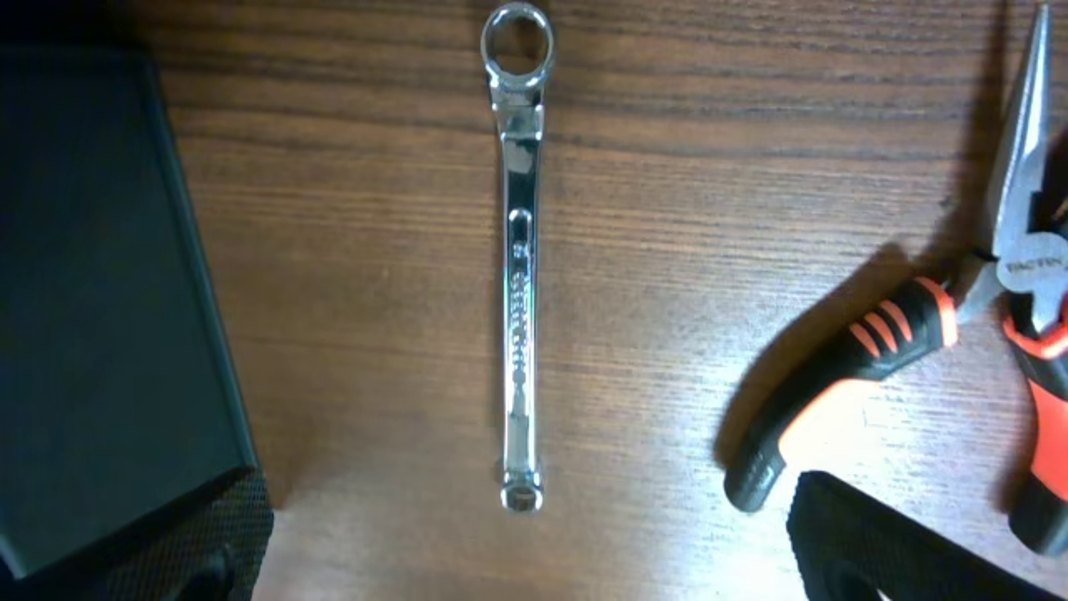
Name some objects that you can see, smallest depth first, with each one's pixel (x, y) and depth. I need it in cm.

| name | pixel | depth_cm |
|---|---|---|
| pliers with orange-black handles | [1013, 257] | 13.6 |
| silver metal wrench | [516, 101] | 13.6 |

